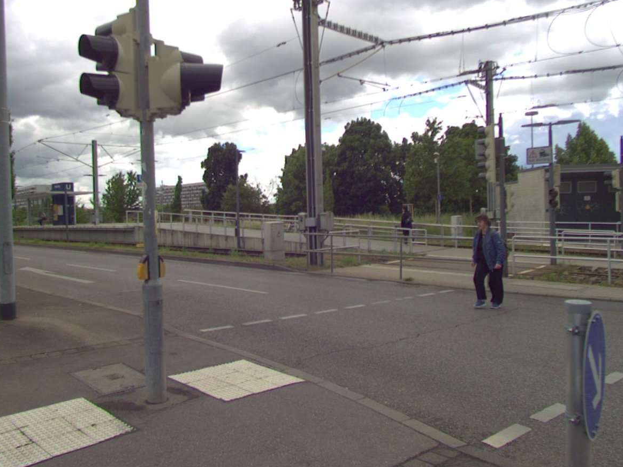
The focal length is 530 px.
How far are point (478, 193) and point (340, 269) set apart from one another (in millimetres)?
32456

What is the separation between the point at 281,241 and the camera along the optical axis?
654 inches

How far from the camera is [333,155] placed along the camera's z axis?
53283 mm

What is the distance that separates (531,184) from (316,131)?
2003cm

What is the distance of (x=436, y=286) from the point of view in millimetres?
11715

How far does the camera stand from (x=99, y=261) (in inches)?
693

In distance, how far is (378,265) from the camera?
1743 cm

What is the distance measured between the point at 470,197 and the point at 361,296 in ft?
109

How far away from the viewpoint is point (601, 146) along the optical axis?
45.8 m

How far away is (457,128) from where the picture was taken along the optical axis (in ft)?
164

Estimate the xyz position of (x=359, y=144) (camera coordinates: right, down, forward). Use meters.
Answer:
(4.51, -8.23, 51.07)

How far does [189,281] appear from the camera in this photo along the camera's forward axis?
40.9 ft

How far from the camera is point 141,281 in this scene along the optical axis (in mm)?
12308

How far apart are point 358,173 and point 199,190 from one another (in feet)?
101

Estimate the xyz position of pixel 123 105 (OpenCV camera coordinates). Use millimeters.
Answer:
(-1430, -948, 3902)

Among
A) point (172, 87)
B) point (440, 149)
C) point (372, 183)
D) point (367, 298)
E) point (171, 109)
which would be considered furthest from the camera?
point (372, 183)

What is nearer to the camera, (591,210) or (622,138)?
(622,138)

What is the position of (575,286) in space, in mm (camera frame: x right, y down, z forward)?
(5636, 1087, 12166)

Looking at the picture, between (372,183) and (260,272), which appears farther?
(372,183)

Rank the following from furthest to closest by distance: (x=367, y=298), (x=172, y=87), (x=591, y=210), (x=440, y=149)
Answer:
(x=440, y=149) → (x=591, y=210) → (x=367, y=298) → (x=172, y=87)

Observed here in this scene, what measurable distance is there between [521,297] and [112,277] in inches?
368

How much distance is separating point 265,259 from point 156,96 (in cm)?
1257
